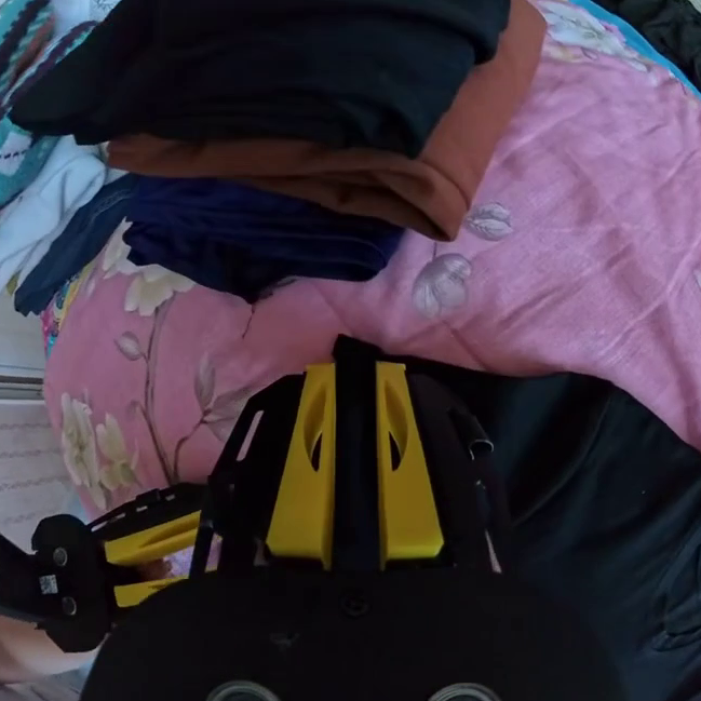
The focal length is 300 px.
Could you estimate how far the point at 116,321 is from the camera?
10.15 inches

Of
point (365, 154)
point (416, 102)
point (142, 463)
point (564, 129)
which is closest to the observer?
point (416, 102)

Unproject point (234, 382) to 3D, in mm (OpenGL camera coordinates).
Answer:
(-85, -23, -211)

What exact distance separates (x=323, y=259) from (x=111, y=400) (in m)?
0.254

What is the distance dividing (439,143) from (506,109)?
0.084m

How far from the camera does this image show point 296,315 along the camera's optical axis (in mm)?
207

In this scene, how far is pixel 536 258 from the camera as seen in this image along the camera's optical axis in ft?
0.538

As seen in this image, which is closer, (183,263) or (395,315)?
(395,315)

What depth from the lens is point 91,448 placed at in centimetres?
25.4

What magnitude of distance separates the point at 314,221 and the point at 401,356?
112 mm

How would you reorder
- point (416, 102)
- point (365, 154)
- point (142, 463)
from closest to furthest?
1. point (416, 102)
2. point (365, 154)
3. point (142, 463)

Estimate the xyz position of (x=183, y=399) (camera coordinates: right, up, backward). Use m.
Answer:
(-0.136, -0.038, -0.221)

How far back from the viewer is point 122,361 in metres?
0.247

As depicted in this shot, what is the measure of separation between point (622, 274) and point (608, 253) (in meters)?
0.017

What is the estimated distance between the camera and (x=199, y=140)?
0.152 meters

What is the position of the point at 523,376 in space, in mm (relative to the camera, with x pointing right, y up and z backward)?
(99, -14, -156)

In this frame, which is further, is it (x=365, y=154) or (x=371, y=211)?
(x=371, y=211)

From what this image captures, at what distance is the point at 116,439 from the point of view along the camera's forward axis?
24.1 cm

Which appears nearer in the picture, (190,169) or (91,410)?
(190,169)

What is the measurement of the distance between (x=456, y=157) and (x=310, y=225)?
4.34 inches

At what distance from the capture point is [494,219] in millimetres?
175

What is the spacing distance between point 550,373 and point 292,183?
0.210 meters

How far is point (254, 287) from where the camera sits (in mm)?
217
